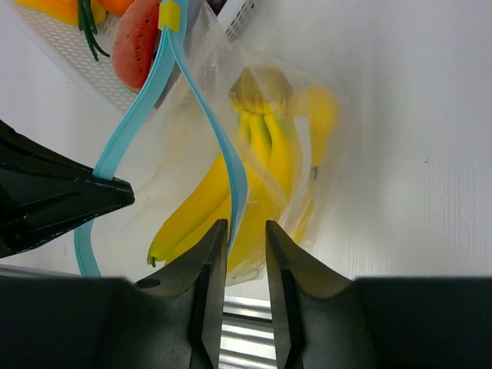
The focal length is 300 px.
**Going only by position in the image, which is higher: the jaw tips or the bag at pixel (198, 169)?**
the bag at pixel (198, 169)

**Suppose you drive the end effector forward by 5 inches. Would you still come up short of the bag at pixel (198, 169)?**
yep

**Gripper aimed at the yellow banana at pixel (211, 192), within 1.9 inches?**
nope

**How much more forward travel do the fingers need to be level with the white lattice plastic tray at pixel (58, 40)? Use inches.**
roughly 13.2 inches

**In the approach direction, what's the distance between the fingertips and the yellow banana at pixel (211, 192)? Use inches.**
roughly 2.7 inches

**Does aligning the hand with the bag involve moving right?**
nope

